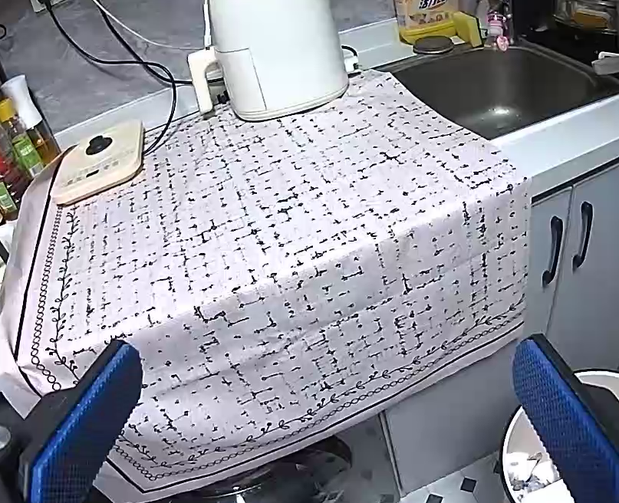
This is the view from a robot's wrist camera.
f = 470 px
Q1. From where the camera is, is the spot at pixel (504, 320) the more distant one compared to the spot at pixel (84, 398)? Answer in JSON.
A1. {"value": true}

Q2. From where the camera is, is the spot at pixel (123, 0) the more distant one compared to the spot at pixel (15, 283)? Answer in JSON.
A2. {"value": true}

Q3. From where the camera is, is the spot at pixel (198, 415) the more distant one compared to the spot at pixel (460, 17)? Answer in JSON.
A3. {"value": false}

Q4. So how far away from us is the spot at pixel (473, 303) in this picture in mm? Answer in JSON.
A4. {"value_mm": 598}

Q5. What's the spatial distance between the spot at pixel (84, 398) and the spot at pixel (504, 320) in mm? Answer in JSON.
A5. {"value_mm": 650}

